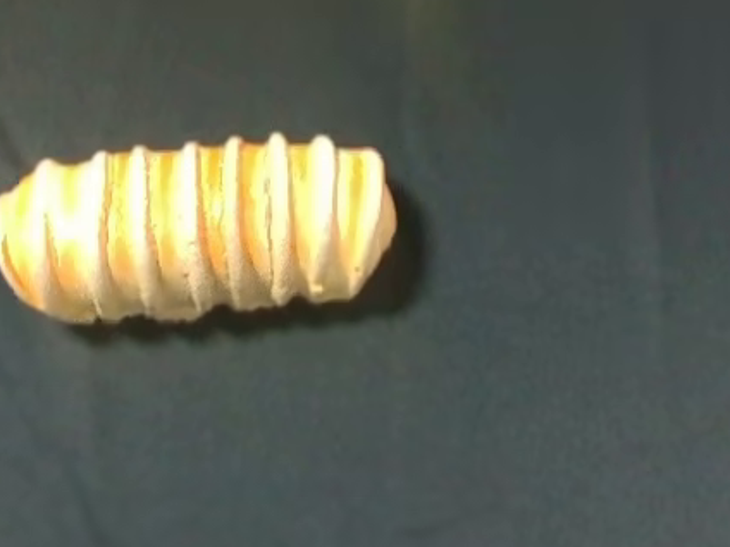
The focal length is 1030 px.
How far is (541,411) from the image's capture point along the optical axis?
1.234 feet

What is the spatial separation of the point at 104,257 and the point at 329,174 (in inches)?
3.31

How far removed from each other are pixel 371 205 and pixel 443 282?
0.045 meters

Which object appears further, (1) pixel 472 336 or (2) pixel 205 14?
(2) pixel 205 14

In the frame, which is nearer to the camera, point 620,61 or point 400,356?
point 400,356

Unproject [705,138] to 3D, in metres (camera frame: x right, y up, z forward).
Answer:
(0.131, 0.052, 0.420)

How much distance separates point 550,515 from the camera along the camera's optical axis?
36.2 centimetres

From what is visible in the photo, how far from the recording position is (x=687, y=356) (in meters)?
0.386

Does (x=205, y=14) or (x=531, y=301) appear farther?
(x=205, y=14)

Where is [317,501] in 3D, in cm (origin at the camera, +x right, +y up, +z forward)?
(-1.7, -8.0, 36.1)

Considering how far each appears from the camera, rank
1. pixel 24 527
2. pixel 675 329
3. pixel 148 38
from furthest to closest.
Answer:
pixel 148 38, pixel 675 329, pixel 24 527

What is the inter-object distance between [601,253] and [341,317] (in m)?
0.101

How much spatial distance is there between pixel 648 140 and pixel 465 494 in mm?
159

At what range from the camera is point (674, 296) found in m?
0.394

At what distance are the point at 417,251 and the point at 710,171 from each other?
0.384 ft

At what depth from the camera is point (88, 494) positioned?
36.0cm

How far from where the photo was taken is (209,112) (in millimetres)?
419

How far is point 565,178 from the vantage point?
41.2 cm

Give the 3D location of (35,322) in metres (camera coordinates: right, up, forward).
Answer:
(-0.124, -0.018, 0.384)

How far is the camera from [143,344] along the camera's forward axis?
0.382 meters

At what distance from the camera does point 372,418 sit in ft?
1.225

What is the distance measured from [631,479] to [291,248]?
5.63 inches

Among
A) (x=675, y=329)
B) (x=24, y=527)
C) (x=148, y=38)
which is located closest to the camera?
(x=24, y=527)
